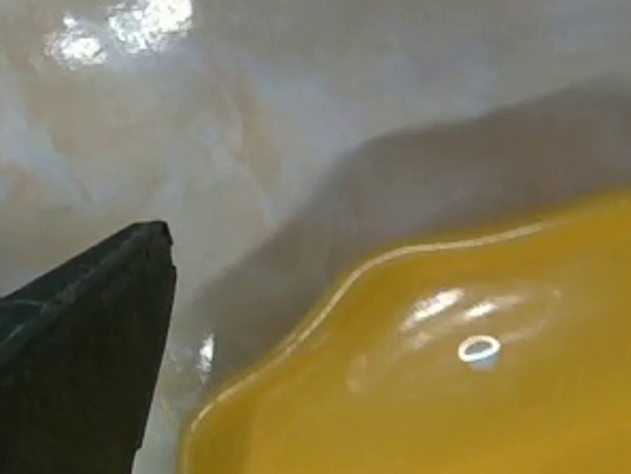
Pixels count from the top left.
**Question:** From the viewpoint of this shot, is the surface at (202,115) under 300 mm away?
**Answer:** Yep

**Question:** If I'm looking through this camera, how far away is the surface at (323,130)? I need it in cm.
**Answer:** ~18.9 cm

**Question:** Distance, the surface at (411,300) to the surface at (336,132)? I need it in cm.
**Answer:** ~3.9 cm

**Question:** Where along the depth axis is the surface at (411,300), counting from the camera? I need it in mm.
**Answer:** ~195 mm

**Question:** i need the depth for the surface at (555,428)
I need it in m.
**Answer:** ~0.207 m

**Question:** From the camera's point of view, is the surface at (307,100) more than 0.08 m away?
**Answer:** Yep

